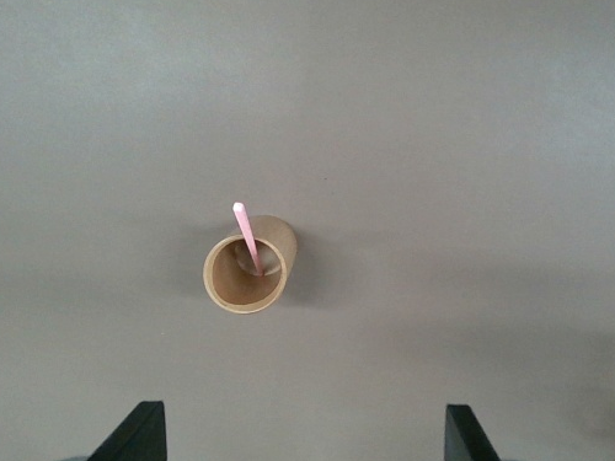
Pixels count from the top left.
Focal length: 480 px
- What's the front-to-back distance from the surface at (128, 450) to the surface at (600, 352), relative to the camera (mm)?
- 460 millimeters
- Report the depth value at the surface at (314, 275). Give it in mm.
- 593 millimeters
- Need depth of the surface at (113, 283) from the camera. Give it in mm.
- 613 millimeters
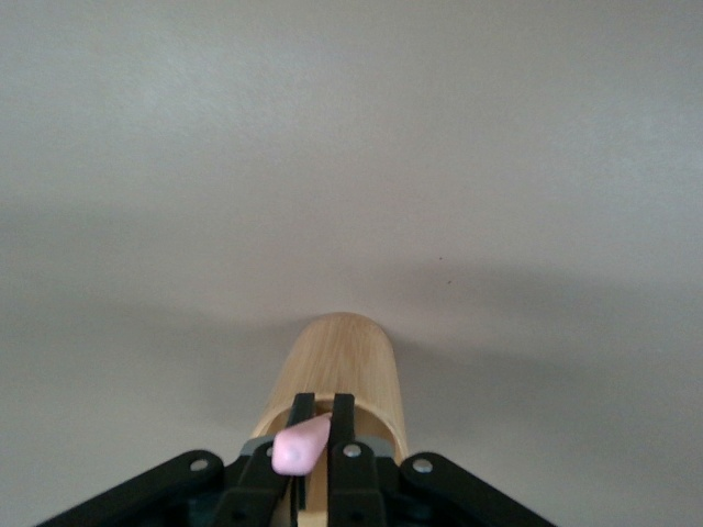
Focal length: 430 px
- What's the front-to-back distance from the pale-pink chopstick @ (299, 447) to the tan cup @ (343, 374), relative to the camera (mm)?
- 99 millimeters
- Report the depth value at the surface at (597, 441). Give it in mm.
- 337 millimeters
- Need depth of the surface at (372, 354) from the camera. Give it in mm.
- 258 millimeters
